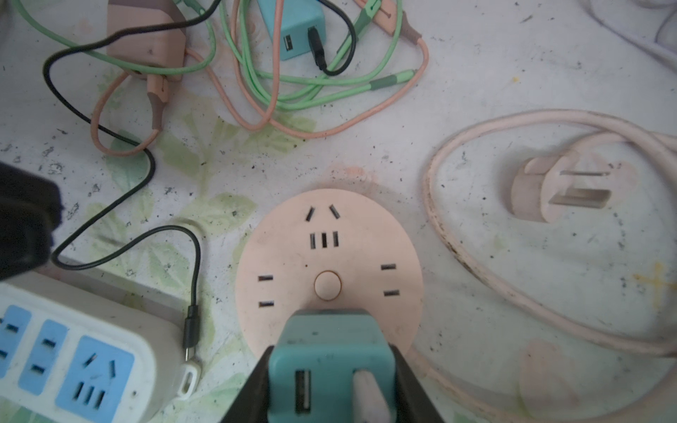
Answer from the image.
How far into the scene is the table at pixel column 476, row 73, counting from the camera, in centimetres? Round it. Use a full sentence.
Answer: Relative to the camera, the table at pixel column 476, row 73 sits at a depth of 17 centimetres.
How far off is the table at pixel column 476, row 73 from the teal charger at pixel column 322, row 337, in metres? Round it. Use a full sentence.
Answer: The direct distance between the teal charger at pixel column 322, row 337 and the table at pixel column 476, row 73 works out to 0.20 metres.
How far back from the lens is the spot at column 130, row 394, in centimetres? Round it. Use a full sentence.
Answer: The distance from the camera to the spot at column 130, row 394 is 12 centimetres.
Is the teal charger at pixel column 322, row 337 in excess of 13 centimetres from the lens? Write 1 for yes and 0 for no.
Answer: 0
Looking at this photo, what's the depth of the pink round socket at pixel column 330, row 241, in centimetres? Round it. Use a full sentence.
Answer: The pink round socket at pixel column 330, row 241 sits 13 centimetres from the camera.
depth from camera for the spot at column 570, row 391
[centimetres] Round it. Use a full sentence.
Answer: Relative to the camera, the spot at column 570, row 391 sits at a depth of 14 centimetres.
